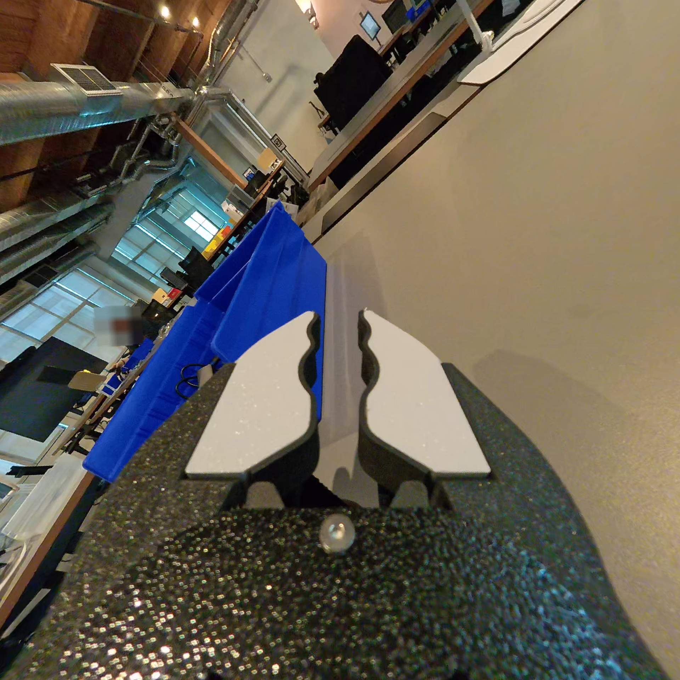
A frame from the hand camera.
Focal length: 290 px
**Question:** Does the camera see the point at <445, 256> from a shorter distance than the point at <461, 323>? Return JSON.
**Answer:** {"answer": false}

**Question:** Compute the depth of the point at <344, 55> in camera coordinates. Give it in centimetres. Return JSON.
**Answer:** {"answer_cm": 251.5}

**Question:** By what amount is the point at <111, 423> deeper than the point at <442, 311>, in centimetres? Return JSON.
**Answer:** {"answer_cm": 8.8}

**Question:** Which is more close to camera, the point at <227, 321> or the point at <238, 274>? Return JSON.
**Answer:** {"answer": "point at <227, 321>"}

**Question:** Report the point-to-point distance between the point at <461, 323> and the point at <227, 321>. Give it in centimetres. Return JSON.
**Answer:** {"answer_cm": 14.9}

**Question:** How far apart are the point at <445, 256> and the point at <238, 274> in real space, point to point, in centimetres? Return JSON.
**Answer:** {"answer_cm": 31.4}

**Question:** If I drew a straight line from the point at <442, 311> to the point at <344, 55>, how long would it be, in centimetres? Return JSON.
**Answer:** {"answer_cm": 339.9}

